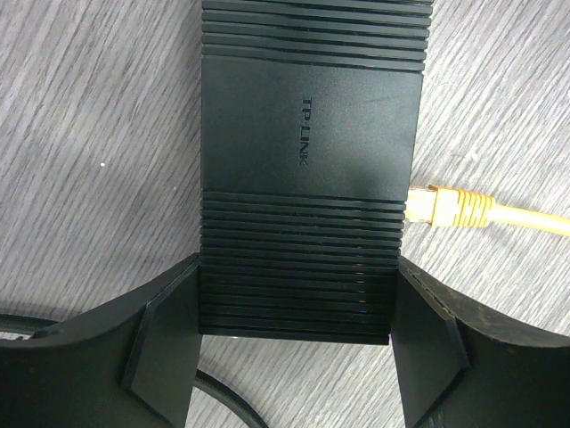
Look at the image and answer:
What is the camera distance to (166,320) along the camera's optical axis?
0.271ft

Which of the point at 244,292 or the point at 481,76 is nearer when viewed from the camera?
the point at 244,292

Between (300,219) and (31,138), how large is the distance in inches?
3.79

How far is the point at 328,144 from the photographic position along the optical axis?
0.376ft

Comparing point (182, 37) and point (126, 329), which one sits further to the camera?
point (182, 37)

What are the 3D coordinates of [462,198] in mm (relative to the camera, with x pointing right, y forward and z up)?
(62, 130, 5)

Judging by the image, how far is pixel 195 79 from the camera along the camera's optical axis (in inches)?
5.38

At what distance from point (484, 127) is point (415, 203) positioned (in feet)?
0.19

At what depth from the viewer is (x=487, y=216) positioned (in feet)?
0.44

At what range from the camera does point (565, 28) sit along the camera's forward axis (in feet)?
0.49

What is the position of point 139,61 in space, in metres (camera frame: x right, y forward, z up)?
(-0.049, 0.133, 0.052)

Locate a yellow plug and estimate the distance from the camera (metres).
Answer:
[449, 208], 0.130 metres

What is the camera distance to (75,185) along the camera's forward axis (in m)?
0.14

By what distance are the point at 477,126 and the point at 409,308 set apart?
0.340 ft

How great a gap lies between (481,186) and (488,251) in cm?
3.2

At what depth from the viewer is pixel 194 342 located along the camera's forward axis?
0.08 meters

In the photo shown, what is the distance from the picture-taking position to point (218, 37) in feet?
0.36

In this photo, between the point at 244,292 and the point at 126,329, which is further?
the point at 244,292

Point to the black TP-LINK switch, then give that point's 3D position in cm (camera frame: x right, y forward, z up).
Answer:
(307, 134), at (0.7, 11.4, 2.4)
